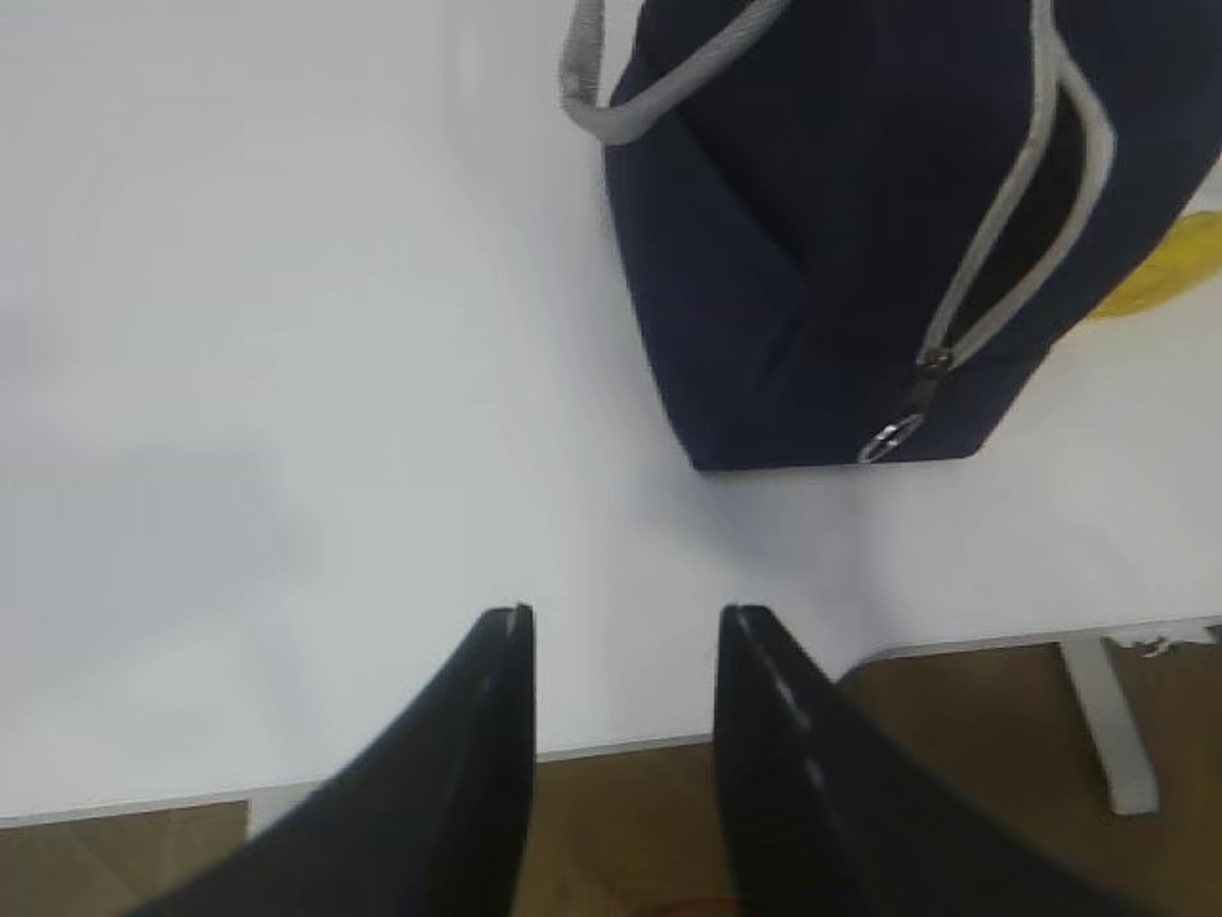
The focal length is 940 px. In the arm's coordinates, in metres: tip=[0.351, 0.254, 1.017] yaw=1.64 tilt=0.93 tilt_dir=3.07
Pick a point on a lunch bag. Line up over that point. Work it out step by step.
Lunch bag: pixel (877, 211)
Where the gripper would land: (490, 885)
Gap right in the image ≈ 0.098 m
Gap up in the image ≈ 0.179 m
Image right, in the arm's axes = (cos(yaw), sin(yaw)) = (cos(1.64), sin(1.64)) = (-0.069, 0.998)
Image up, in the arm's axes = (-sin(yaw), cos(yaw)) = (-0.998, -0.069)
Move = gap right × image right + gap up × image up = 0.098 × (-0.069, 0.998) + 0.179 × (-0.998, -0.069) = (-0.185, 0.085) m
Goal = tip + move = (0.351, 0.254) + (-0.185, 0.085) = (0.166, 0.339) m
Length of the move = √((-0.185)² + 0.085²) = 0.204 m
Already lined up (within 0.02 m)? 0.204 ≥ 0.02, so no
